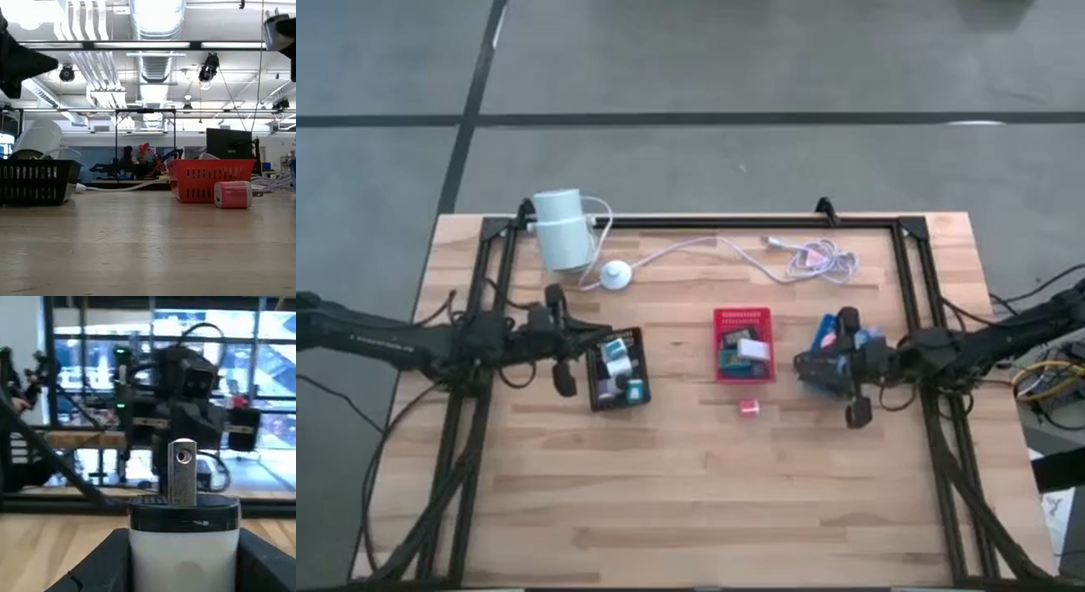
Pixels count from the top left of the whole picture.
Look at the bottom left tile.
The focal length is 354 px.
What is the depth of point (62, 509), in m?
0.716
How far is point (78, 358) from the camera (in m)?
3.508
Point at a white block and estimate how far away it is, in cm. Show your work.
Pixel: (185, 570)
Edge pixels: (128, 535), (238, 540)
Apparent size = sqrt((238 - 128)^2 + (540 - 535)^2) = 110 px
Actual size ≈ 2.9 cm
Distance from the camera = focal length * actual size / apparent size = 354 * 2.9 / 110 = 9.3 cm
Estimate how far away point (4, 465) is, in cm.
71.7
